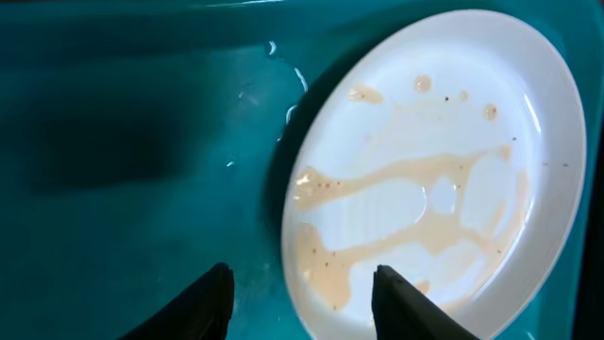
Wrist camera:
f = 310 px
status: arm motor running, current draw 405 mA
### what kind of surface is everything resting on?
it's a smooth teal surface with some drops of water on it, maybe a tray or tub.

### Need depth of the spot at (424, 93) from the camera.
Looks like 151 millimetres.

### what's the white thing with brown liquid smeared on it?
a white plate

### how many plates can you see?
there's just one plate.

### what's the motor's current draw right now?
405 mA

